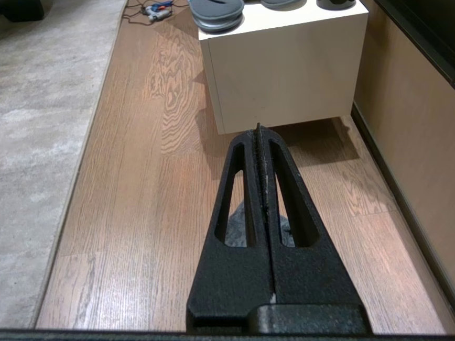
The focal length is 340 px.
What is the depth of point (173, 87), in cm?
130.6
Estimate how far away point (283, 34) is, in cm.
74.9
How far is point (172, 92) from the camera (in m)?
1.285
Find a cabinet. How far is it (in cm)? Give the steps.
Location: (285, 68)
Edge pixels: (203, 58), (364, 34)
Apparent span = sqrt((364 - 203)**2 + (58 - 34)**2) = 163 px
Actual span ~ 38.0 cm
Distance = focal length * actual span / apparent span = 340 * 38.0 / 163 = 79.3 cm
